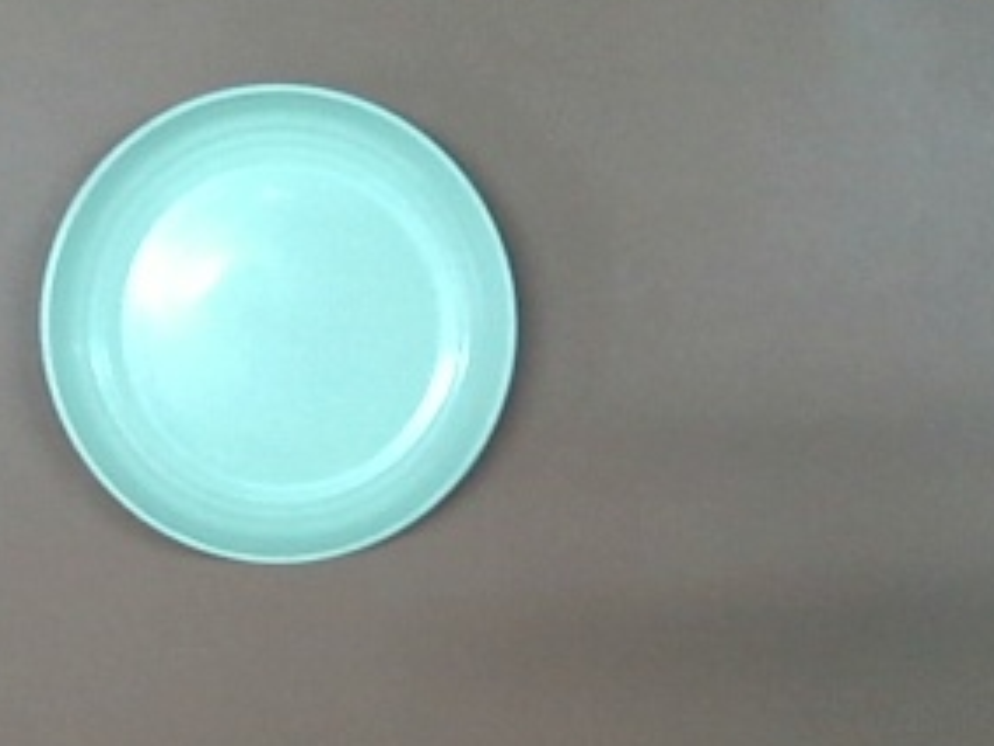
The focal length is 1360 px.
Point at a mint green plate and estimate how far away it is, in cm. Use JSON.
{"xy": [274, 323], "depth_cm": 59.0}
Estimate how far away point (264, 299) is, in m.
0.589
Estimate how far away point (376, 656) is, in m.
0.618
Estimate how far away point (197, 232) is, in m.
0.585
